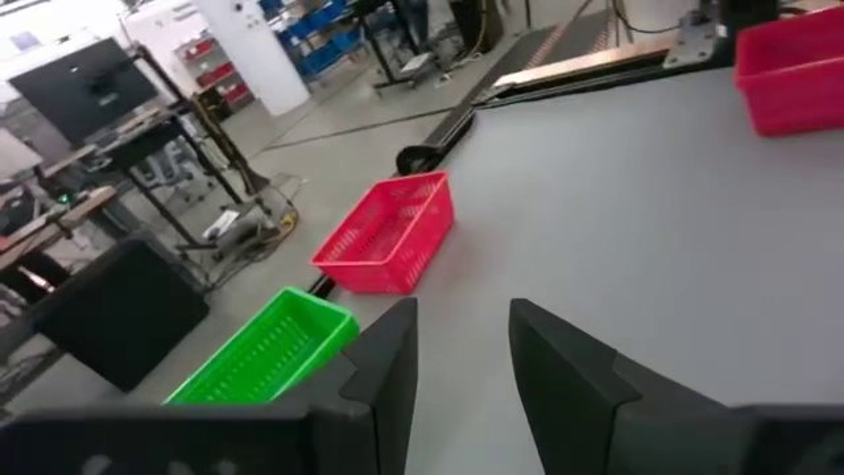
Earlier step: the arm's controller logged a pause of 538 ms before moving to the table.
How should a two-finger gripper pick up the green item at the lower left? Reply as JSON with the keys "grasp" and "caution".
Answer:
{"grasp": "pinch the rim with one finger inside and one outside", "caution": "grip gently and lift slowly so the thin plastic wall does not bend or tip"}
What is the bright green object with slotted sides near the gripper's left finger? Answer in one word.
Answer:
Basket
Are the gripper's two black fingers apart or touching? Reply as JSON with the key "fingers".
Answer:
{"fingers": "apart"}
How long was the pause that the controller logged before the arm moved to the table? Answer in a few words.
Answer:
538 ms
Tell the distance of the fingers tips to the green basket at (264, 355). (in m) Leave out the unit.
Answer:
0.347
